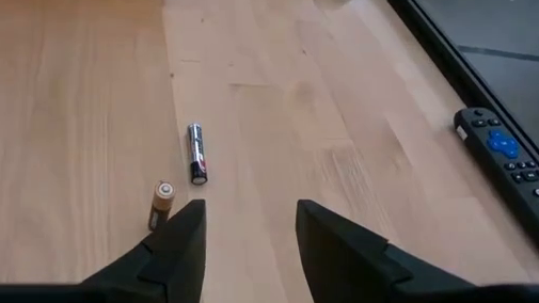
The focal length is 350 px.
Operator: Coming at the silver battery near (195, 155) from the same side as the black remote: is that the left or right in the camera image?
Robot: right
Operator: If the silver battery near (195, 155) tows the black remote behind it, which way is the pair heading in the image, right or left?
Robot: left
